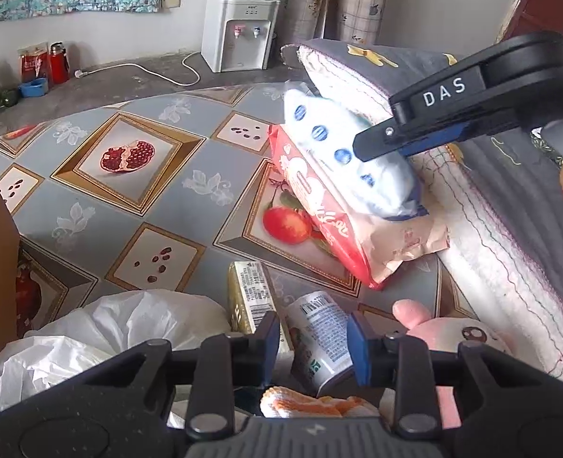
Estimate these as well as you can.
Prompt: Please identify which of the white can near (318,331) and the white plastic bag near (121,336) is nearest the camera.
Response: white plastic bag

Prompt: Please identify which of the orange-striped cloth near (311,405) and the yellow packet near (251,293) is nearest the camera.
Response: orange-striped cloth

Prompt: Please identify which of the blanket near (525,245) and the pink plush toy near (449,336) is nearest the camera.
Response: pink plush toy

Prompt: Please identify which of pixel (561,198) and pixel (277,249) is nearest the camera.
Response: pixel (277,249)

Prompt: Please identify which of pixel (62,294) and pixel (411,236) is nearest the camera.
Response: pixel (62,294)

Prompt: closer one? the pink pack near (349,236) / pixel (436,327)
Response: pixel (436,327)

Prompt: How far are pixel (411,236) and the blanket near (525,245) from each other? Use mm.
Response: 121

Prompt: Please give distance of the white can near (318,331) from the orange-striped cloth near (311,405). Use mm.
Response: 79

